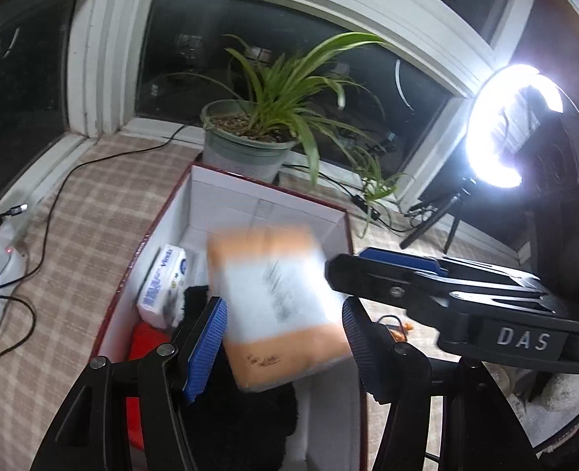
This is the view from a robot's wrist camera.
Input: how far away is pixel [118, 363] from the camera in this shot
Output: About 64 millimetres.
Input: Based on this photo, what's the distance between pixel [246, 188] and pixel [175, 302]?
Output: About 143 millimetres.
Input: Is it the case that pixel [246, 188] lies farther from the camera than pixel [274, 169]? (Y/N)
Output: N.
